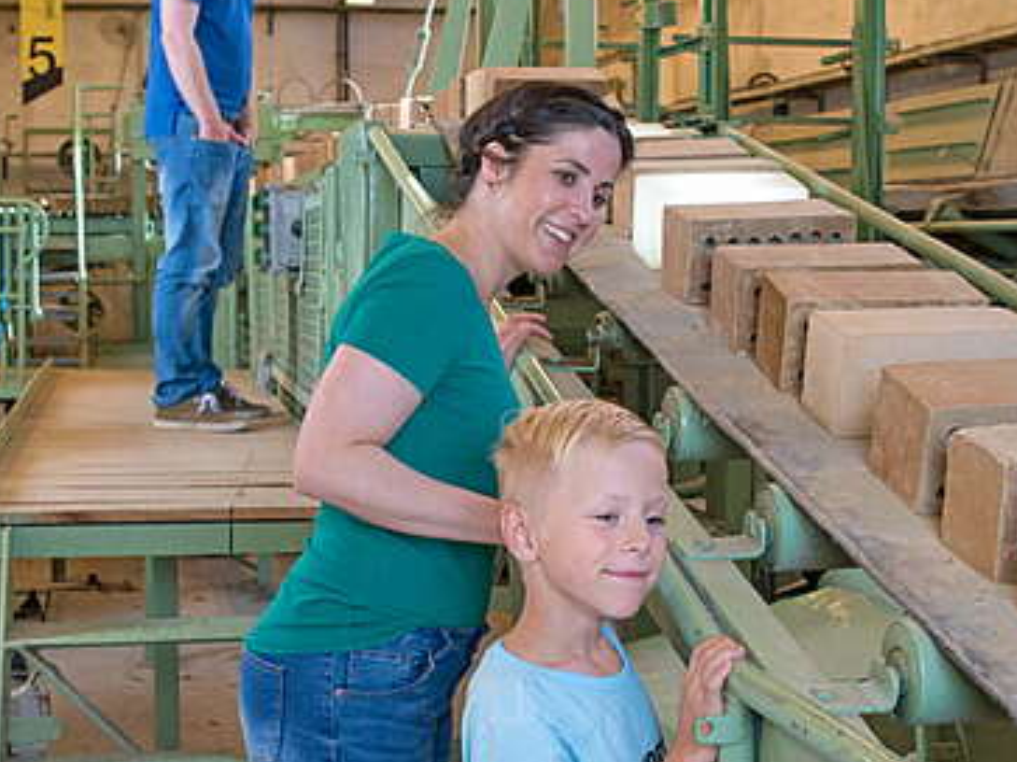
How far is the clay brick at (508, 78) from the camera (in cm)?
382.8
